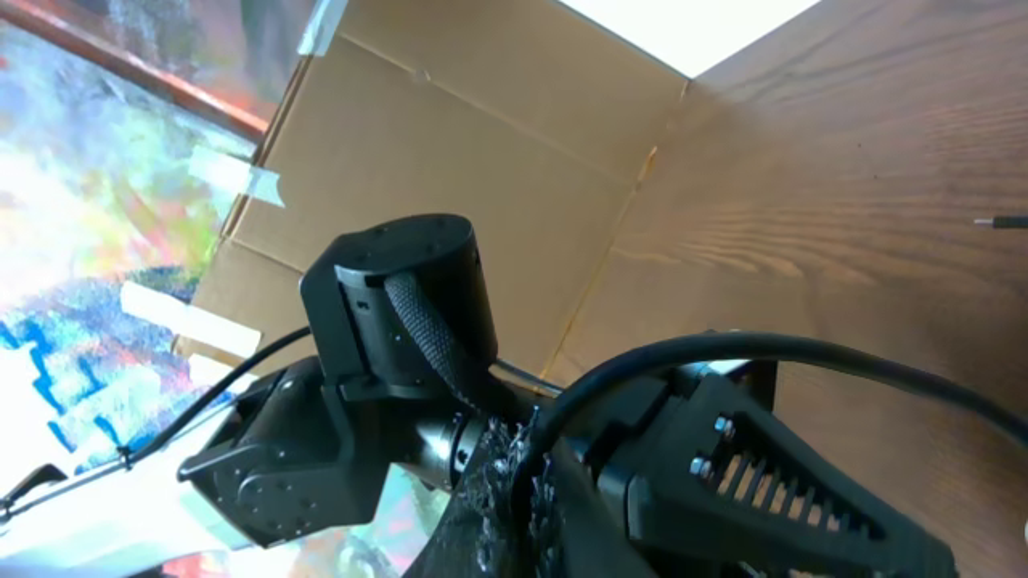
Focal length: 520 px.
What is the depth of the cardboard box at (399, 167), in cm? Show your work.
Real span ≈ 59.5 cm
Edges: (280, 110), (599, 263)
Span in pixels = √((599 − 280)² + (263 − 110)²) = 354 px
Distance from the camera = focal length × real span ÷ span in pixels = 520 × 59.5 ÷ 354 = 87.4 cm
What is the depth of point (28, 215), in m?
0.81
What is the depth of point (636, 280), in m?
0.75
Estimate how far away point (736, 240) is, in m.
0.55
